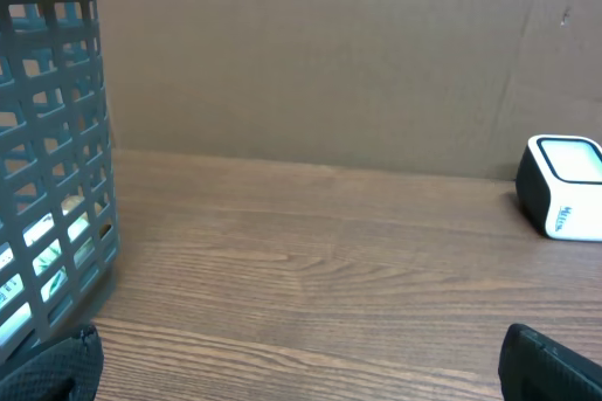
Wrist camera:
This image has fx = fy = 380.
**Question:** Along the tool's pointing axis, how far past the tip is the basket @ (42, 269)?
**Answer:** 12.9 cm

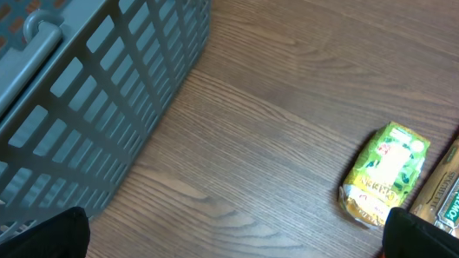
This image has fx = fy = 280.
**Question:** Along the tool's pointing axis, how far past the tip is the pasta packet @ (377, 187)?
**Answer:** 20.5 cm

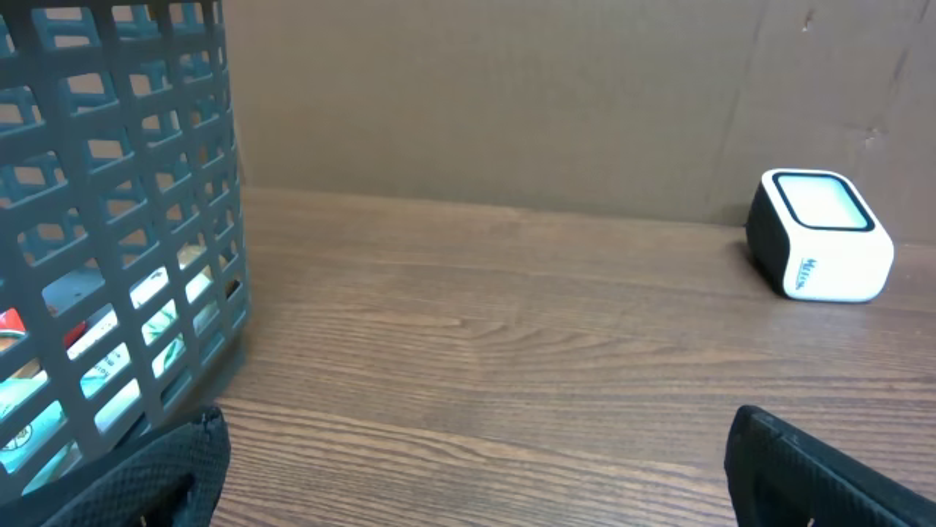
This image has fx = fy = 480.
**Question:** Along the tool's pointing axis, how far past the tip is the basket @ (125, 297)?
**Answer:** 11.4 cm

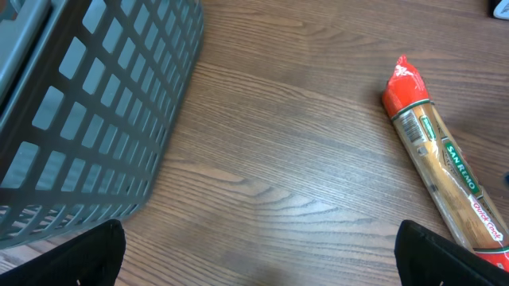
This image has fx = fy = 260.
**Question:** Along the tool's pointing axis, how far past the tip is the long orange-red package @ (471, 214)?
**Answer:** 16.3 cm

